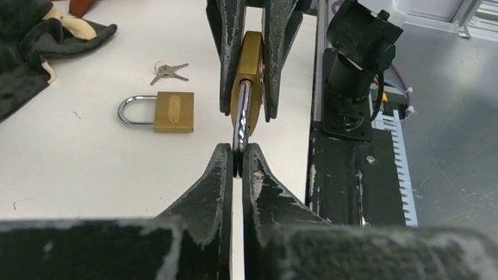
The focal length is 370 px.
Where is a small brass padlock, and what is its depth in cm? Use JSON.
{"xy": [173, 102], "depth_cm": 49.9}
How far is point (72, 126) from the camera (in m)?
0.471
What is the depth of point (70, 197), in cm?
40.3
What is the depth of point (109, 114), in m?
0.493
